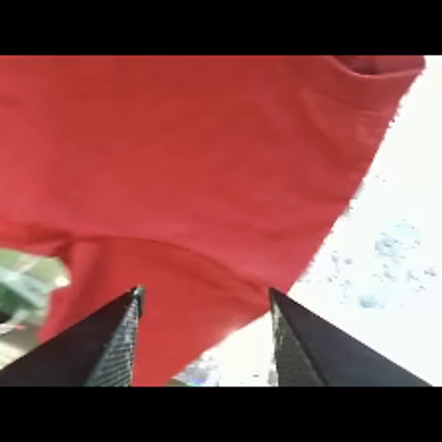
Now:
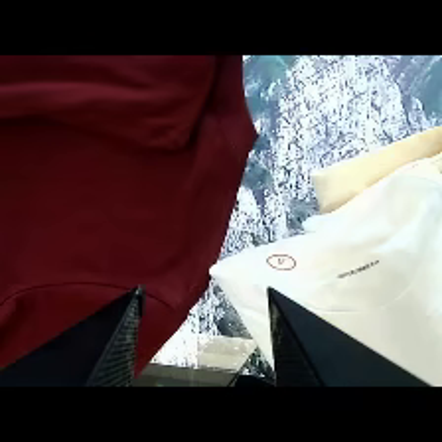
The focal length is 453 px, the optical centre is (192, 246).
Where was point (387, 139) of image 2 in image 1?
out of view
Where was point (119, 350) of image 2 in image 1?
on the gripper
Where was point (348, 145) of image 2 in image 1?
out of view
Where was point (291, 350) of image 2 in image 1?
on the gripper
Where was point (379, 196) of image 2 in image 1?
out of view
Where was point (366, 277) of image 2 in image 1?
out of view
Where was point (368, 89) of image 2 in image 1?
out of view
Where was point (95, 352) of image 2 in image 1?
on the gripper
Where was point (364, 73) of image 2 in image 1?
out of view
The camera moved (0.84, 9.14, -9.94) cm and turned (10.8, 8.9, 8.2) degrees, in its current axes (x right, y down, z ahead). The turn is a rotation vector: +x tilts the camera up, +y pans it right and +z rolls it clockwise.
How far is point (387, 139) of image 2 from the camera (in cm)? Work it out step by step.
Match in image 1: out of view, so can't triangulate
Depth ~ 40.8 cm
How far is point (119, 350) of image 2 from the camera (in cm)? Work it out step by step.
Match in image 1: it moves with the camera, so can't triangulate
Depth ~ 13.4 cm
